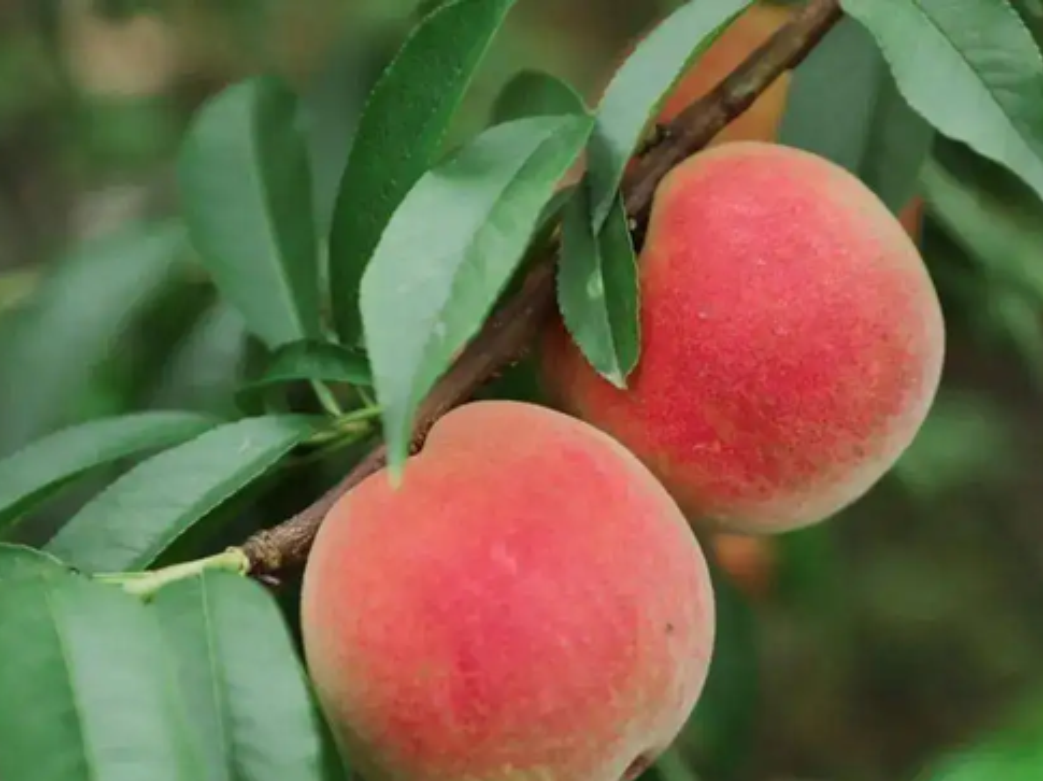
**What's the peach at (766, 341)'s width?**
70 millimetres.

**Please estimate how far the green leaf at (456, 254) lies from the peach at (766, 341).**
65 millimetres.

